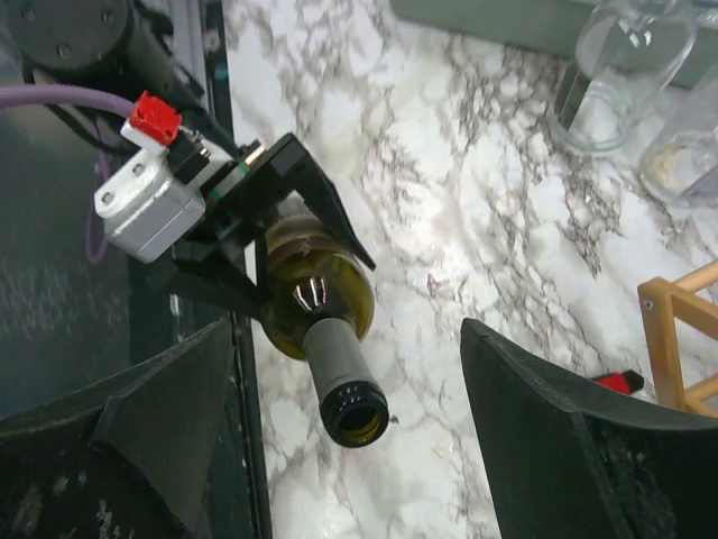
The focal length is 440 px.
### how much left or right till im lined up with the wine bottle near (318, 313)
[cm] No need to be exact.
left 2

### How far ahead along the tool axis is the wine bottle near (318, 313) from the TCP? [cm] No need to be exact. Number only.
6

